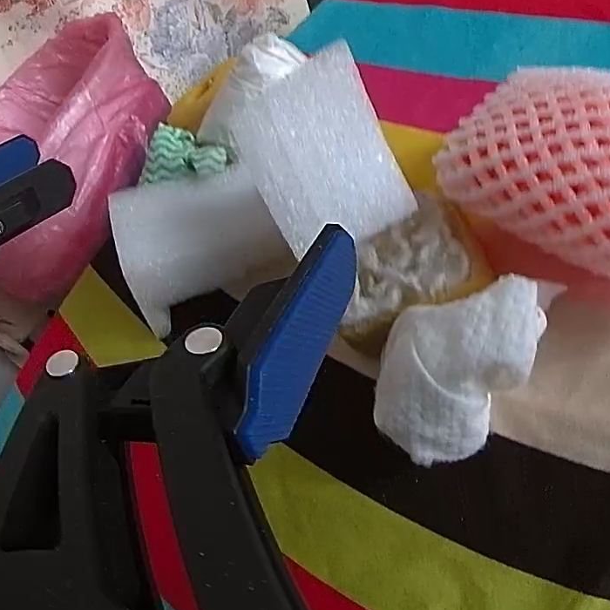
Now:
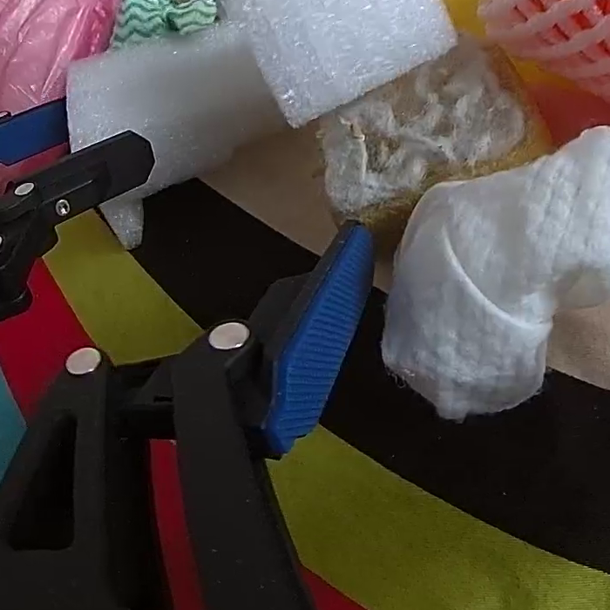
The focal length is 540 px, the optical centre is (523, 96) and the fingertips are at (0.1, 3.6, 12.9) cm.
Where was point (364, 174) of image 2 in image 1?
[358, 298]
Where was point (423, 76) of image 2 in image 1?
[396, 228]
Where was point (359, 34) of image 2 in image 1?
[347, 205]
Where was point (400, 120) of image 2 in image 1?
[382, 260]
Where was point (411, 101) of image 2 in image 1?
[389, 245]
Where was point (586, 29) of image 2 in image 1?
[508, 200]
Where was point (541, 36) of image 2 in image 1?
[480, 202]
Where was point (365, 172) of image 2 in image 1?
[358, 297]
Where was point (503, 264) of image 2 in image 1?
[448, 362]
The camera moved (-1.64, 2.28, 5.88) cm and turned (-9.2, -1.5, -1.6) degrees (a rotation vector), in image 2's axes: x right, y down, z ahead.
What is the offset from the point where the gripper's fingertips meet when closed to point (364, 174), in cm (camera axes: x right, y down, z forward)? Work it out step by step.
Match in image 1: (358, 298)
Lens distortion: too large to triangulate
Estimated depth ≈ 13.9 cm
Right of the camera ≈ -4.3 cm
Down from the camera ≈ 2.1 cm
Offset = (right, down, depth) - fingertips = (-4.3, 2.1, 13.9) - (0.1, 3.6, 12.9) = (-4.4, -1.5, 1.0) cm
If I closed now, would that point be between the fingertips? maybe
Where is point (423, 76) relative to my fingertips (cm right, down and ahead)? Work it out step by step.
Match in image 1: (396, 228)
Lens distortion: too large to triangulate
Estimated depth ≈ 15.7 cm
Right of the camera = (x - centre x) × depth / focal length = (423 - 523) × 15.7 / 540 = -2.9 cm
Down from the camera = (y - centre y) × depth / focal length = (76 - 96) × 15.7 / 540 = -0.6 cm
Offset = (right, down, depth) - fingertips = (-2.9, -0.6, 15.7) - (0.1, 3.6, 12.9) = (-3.0, -4.2, 2.8) cm
If I closed now, would that point be between the fingertips? no
